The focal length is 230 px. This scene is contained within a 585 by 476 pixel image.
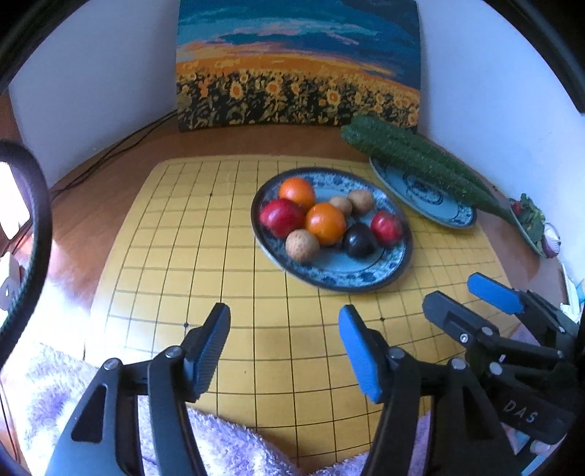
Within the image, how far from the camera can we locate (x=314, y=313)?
15.1 centimetres

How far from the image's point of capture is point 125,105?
27.5 cm

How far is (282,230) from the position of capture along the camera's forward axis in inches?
6.32

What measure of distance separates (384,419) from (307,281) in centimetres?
10.7

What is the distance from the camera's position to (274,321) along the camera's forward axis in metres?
0.14

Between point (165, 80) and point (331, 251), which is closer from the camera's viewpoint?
point (331, 251)

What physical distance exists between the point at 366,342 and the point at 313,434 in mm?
77

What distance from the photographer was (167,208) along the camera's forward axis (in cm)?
20.1

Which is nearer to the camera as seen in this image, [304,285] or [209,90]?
[304,285]

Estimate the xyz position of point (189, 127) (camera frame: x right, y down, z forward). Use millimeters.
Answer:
(-157, -206, 316)

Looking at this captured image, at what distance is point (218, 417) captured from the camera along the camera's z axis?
0.327ft

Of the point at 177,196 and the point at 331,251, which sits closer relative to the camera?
the point at 331,251

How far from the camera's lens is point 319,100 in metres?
0.33

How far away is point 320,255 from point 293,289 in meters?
0.04

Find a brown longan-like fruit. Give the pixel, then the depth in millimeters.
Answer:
(302, 245), 152 millimeters

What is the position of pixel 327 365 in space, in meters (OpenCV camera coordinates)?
(0.029, 0.075, 0.129)

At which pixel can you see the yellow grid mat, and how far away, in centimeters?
(190,256), 17.0 centimeters

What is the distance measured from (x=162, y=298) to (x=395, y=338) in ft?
0.57

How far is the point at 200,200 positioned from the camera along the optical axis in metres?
0.21
